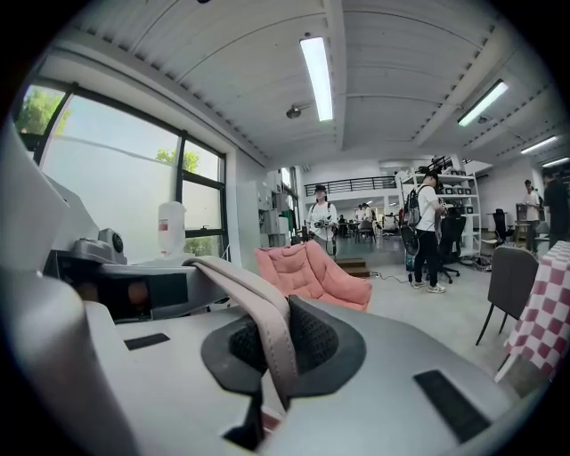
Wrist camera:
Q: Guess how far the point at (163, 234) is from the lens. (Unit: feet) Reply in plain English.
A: Maybe 3.2 ft.
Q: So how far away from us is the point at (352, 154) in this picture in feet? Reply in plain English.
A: I'd say 9.2 ft.
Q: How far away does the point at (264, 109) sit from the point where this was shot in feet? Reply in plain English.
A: Close to 5.7 ft.
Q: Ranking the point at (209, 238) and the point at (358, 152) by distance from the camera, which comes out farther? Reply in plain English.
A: The point at (358, 152) lies farther out.
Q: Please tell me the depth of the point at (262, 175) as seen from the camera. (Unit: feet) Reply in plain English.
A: 11.0 ft or so.
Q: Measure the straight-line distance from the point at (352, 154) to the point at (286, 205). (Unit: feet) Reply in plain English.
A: That's roughly 6.6 ft.
